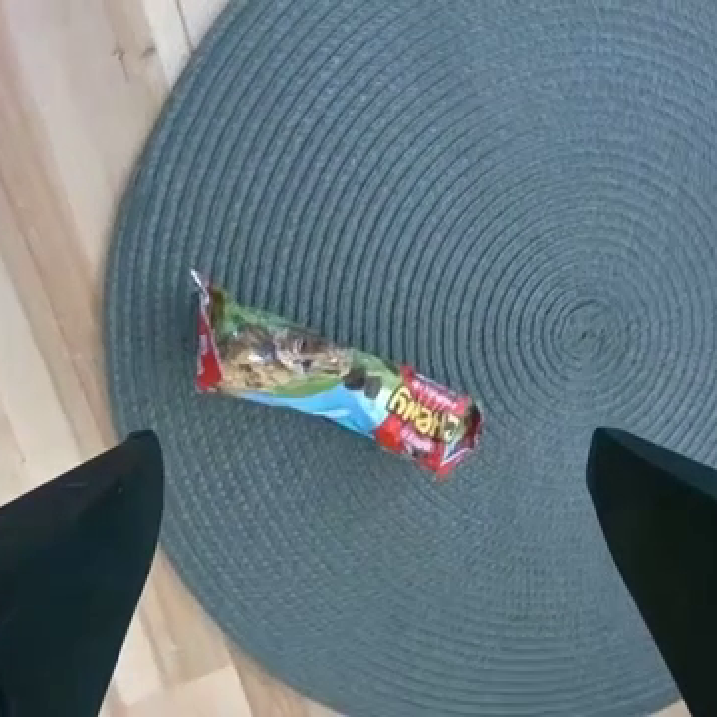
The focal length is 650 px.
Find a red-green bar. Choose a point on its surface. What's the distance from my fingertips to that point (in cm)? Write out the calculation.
Where the fingertips would meet: at (397, 467), depth ≈ 10.9 cm
Red-green bar: at (333, 375), depth ≈ 21.9 cm
Ahead = object depth − fingertip depth = 21.9 − 10.9 = 11.0 cm
Right of the fingertips ≈ -1.1 cm
Down from the fingertips ≈ -1.2 cm
Straight-line distance = √(ahead² + right² + down²) = √(11.0² + (-1.1)² + (-1.2)²) = 11.1 cm
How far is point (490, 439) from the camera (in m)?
0.265
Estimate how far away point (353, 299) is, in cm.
24.5
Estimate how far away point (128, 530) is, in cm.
9.0
